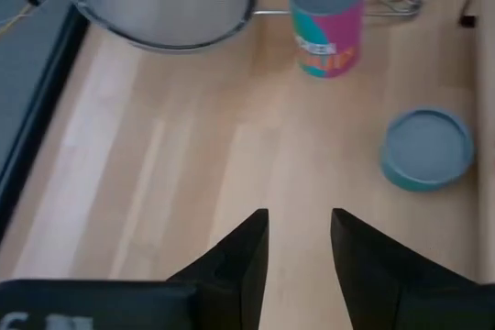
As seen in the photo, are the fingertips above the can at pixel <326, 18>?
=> No.
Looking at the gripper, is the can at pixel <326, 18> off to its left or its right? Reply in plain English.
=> Right.
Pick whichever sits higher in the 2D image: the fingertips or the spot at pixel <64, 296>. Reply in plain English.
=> In the 2D image, the fingertips appear higher than the spot at pixel <64, 296>.
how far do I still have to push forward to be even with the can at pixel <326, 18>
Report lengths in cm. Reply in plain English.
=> 15.2 centimeters or so.
